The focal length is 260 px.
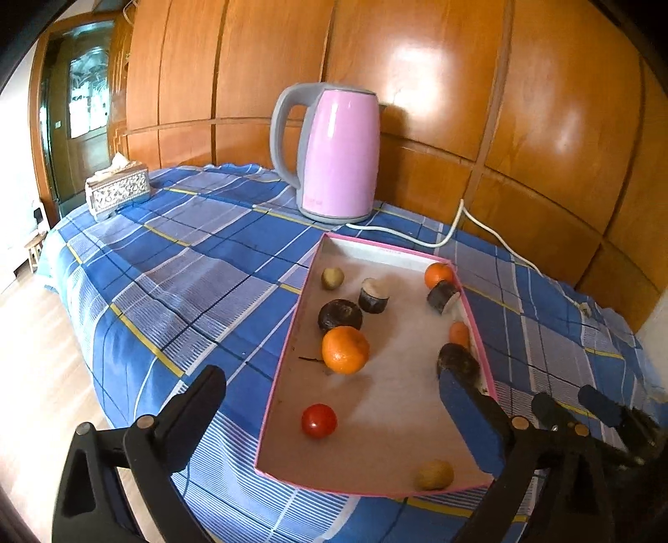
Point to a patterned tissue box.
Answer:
(117,190)

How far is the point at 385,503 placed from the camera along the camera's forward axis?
13.6 centimetres

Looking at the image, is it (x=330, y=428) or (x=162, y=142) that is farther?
(x=162, y=142)

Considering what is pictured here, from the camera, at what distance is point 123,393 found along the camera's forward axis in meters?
0.17

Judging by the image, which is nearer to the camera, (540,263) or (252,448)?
(252,448)

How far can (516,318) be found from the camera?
31.9 cm

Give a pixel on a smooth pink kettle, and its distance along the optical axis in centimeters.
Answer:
(340, 152), 36.0 centimeters

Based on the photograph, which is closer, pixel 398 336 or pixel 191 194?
pixel 398 336

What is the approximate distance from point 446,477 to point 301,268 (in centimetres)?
28.0

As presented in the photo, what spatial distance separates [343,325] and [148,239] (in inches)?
14.50

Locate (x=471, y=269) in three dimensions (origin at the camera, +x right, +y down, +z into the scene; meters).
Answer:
(0.240, -0.037, 0.394)

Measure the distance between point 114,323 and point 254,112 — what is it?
0.63 meters

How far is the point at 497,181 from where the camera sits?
0.43 meters

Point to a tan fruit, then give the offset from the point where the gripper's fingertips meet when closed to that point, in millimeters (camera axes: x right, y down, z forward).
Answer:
[434,473], offset (71, 91, 3)

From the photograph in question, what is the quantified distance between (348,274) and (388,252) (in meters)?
0.07

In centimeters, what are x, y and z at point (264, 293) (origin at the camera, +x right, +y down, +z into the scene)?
(-7.6, 0.3, 28.5)

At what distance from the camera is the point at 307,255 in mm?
355

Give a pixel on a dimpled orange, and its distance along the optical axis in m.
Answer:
(345, 349), 0.195 m

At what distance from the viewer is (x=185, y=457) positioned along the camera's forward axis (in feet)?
0.20

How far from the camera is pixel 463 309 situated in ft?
0.89

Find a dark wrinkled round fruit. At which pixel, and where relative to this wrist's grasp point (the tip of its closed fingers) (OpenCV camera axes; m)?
[340, 314], offset (0.008, -0.013, 0.107)

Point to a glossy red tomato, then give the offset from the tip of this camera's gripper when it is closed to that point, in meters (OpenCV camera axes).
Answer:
(318, 420), offset (-0.008, 0.054, 0.029)

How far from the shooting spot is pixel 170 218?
0.41 meters
